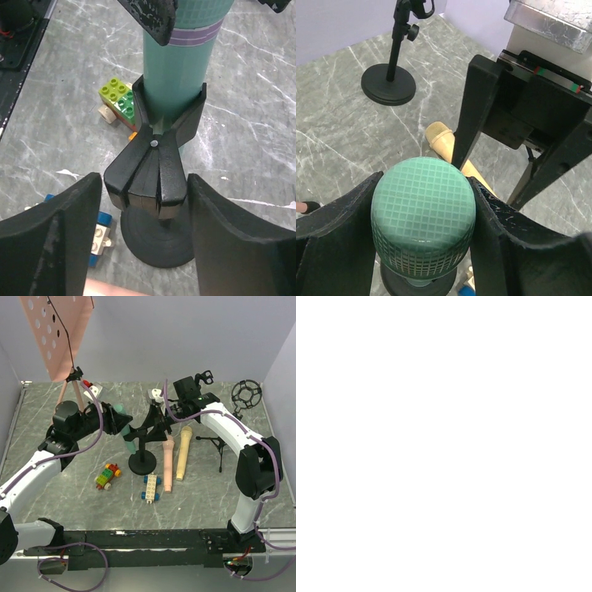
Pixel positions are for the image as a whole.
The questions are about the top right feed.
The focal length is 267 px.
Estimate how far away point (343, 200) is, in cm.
10.2
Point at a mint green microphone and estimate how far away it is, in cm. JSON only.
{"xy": [422, 225], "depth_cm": 9.6}
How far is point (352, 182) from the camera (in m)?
0.430
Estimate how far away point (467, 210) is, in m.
0.103
